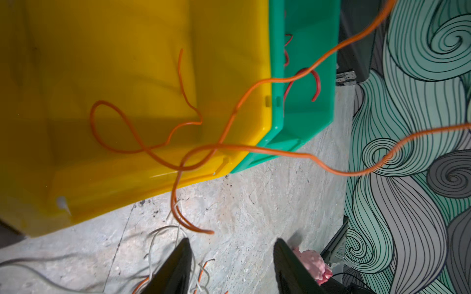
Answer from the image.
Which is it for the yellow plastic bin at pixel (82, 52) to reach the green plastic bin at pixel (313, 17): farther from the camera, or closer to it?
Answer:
Farther
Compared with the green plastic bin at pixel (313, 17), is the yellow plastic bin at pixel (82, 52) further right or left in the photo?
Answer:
Left
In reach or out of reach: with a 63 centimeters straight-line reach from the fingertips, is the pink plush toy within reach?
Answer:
Yes
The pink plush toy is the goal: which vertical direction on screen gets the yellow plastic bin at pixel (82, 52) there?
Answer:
Down
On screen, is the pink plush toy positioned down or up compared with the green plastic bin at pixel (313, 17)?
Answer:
Down
